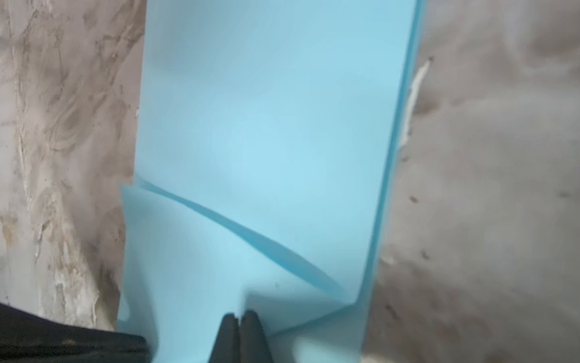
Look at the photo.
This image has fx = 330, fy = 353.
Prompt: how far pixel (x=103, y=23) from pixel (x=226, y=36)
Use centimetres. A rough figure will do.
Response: 10 cm.

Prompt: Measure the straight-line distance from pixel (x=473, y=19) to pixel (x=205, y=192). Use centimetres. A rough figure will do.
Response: 8 cm.

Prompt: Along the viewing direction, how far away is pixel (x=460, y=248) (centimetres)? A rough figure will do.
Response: 7 cm.

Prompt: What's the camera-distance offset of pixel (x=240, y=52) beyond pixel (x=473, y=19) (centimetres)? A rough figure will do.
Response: 3 cm.

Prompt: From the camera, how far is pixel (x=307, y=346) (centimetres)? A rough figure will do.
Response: 9 cm.

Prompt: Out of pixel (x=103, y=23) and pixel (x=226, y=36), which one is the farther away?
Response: Pixel (x=103, y=23).

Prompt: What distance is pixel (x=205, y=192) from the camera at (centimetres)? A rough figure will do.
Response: 11 cm.

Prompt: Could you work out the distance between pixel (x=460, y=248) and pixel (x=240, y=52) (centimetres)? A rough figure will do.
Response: 7 cm.

